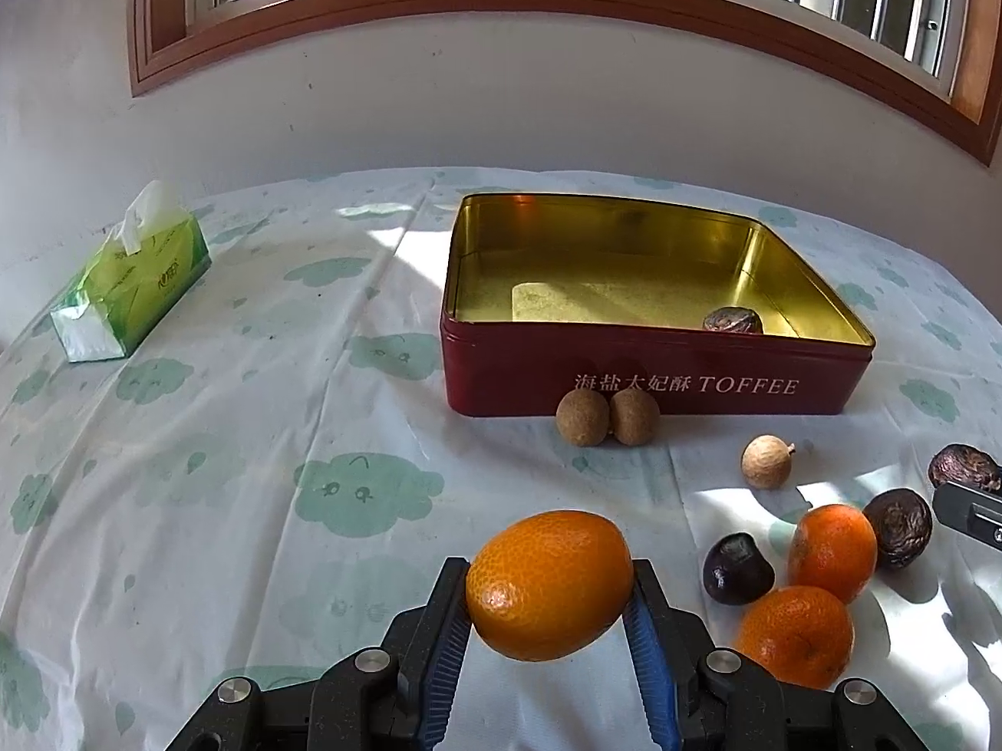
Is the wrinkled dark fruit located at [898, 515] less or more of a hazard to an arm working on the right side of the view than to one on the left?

more

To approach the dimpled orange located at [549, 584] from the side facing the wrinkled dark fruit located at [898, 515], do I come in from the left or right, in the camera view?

right

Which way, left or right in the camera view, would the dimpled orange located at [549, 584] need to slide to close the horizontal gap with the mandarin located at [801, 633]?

right

